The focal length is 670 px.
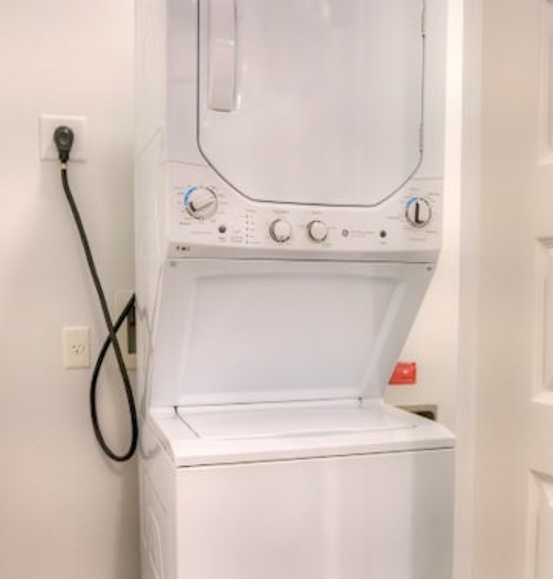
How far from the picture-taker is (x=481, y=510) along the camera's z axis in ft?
3.90

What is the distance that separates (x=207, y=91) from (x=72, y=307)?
832 millimetres

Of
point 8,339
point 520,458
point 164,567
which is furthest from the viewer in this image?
point 8,339

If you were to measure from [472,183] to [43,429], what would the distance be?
4.41ft

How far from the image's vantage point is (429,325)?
222 cm

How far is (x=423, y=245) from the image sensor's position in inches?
59.8

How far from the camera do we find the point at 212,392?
63.1 inches

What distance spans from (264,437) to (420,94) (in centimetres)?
82

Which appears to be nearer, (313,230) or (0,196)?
(313,230)

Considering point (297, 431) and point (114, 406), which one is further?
point (114, 406)

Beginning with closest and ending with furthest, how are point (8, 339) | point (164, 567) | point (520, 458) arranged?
point (520, 458), point (164, 567), point (8, 339)

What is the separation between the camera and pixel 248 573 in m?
1.27

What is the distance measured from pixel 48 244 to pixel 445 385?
1.34 metres

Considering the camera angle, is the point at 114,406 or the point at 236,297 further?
the point at 114,406

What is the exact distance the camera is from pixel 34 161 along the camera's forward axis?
1.89 meters

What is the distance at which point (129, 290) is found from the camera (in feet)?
6.38

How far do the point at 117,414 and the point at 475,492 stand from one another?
43.7 inches

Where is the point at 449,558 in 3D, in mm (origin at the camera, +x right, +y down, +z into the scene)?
(384, 596, 1426)

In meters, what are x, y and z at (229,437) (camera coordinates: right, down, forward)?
(-0.10, 0.31, 1.35)

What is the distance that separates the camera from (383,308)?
63.1 inches

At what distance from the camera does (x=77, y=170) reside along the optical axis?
1915 mm

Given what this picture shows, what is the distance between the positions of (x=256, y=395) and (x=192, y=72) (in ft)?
2.44

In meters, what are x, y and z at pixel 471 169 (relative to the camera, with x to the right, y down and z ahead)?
(0.35, -0.21, 1.24)
